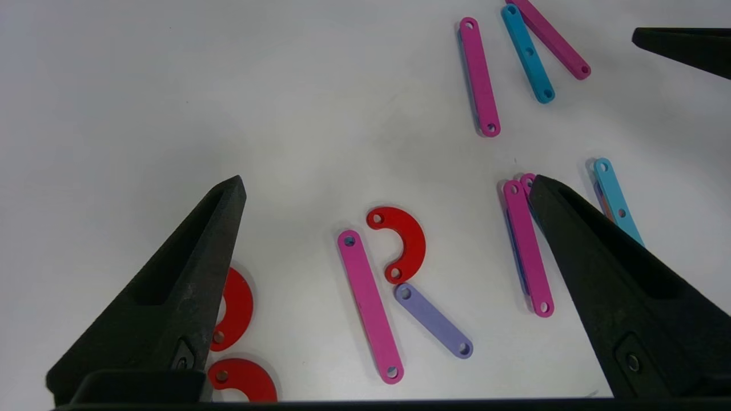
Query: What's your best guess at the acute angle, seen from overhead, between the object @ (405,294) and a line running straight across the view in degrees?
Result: 43
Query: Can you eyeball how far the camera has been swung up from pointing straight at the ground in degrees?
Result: 16
